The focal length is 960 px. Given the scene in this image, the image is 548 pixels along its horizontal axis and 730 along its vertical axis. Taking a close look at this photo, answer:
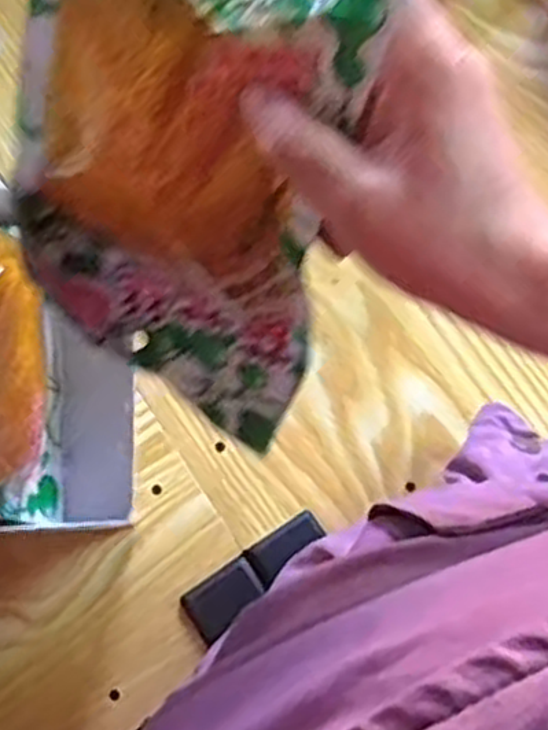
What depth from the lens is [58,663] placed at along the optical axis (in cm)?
51.3

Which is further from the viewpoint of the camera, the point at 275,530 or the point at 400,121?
the point at 275,530

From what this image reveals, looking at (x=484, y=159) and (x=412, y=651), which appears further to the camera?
(x=484, y=159)

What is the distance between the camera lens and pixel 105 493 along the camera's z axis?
0.526m

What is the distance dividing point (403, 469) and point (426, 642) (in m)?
0.295

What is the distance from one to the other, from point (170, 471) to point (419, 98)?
0.298 metres

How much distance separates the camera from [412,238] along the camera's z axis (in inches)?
11.70

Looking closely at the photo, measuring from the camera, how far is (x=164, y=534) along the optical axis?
0.523m

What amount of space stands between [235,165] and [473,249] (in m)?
0.086

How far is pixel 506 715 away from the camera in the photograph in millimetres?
168

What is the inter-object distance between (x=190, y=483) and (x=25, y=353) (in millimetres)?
126

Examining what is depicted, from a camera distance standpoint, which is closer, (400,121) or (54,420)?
(400,121)

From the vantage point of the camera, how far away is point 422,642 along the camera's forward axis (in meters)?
0.249

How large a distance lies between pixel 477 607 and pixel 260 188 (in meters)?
0.156

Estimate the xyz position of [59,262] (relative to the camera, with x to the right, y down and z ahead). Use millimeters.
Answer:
(-96, -46, 422)

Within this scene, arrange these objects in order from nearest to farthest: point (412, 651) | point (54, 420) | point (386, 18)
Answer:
point (412, 651) → point (386, 18) → point (54, 420)

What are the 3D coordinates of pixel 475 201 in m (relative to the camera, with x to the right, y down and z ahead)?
(0.062, -0.051, 0.296)

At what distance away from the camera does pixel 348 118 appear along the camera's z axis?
296mm

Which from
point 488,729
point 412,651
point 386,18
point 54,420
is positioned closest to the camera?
point 488,729

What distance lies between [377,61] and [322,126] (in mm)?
26

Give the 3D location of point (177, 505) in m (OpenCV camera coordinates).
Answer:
(-0.053, 0.076, 0.527)

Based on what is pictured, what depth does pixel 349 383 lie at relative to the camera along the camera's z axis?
1.793ft

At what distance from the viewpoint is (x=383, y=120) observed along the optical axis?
291mm
